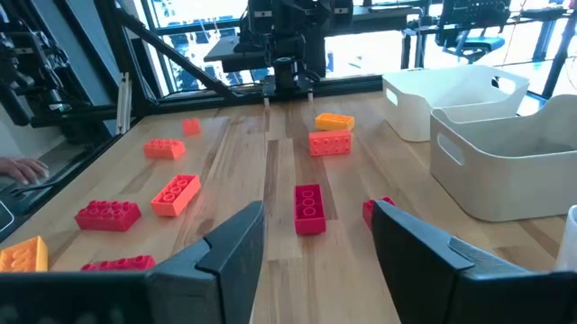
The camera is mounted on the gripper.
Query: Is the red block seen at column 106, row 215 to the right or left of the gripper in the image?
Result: Left
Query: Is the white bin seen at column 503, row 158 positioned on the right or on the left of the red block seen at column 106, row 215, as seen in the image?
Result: Right
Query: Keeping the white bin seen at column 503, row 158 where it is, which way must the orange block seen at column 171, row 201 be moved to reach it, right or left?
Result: Right
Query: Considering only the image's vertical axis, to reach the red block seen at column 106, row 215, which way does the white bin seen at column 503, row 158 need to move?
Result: Down
